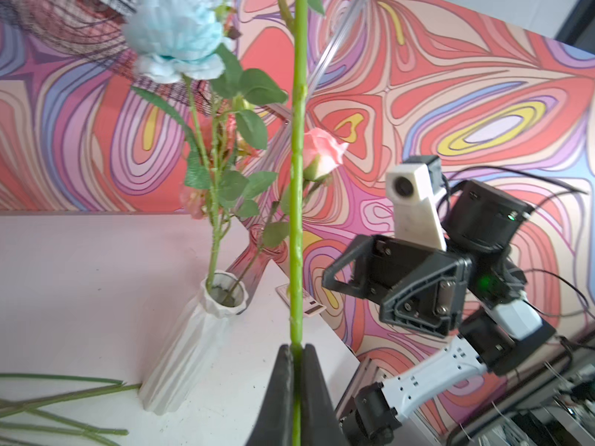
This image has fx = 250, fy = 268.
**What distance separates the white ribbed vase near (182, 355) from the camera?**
Roughly 35.3 cm.

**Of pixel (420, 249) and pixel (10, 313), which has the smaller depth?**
Pixel (420, 249).

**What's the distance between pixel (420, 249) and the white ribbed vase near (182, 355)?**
Roughly 33.9 cm.

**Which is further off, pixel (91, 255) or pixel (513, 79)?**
Pixel (513, 79).

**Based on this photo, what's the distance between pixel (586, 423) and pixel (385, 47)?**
Roughly 105.1 cm.

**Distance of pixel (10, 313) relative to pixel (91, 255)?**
Roughly 16.8 cm.

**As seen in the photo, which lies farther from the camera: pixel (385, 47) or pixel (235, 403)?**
Pixel (385, 47).

